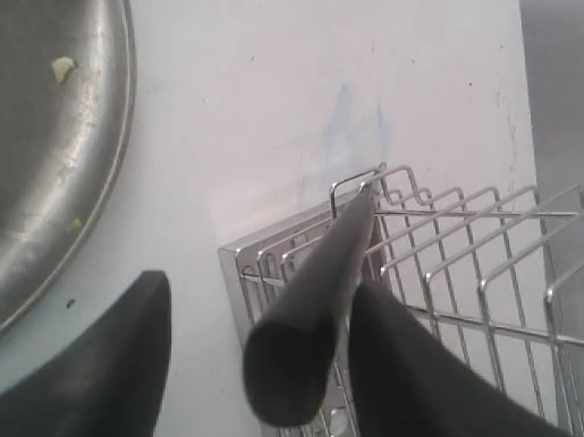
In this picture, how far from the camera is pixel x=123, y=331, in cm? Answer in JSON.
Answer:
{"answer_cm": 9.1}
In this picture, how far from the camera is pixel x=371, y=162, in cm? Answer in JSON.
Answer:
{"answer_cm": 35.5}
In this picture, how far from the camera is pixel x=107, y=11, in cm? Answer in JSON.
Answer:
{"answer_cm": 24.1}
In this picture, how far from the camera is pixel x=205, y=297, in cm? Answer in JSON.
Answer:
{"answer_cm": 28.0}
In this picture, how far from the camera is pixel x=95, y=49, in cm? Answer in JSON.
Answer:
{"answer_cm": 24.1}
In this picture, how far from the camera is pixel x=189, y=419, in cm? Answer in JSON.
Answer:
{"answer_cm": 27.4}
